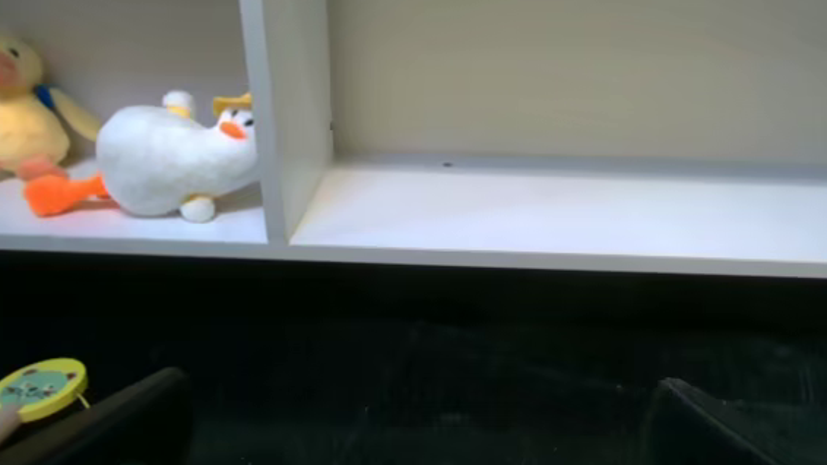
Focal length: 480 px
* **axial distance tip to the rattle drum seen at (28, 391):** 5.2 in
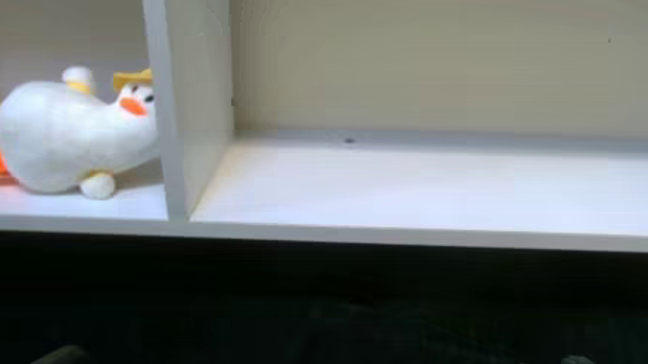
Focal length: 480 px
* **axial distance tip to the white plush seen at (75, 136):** 9.0 in
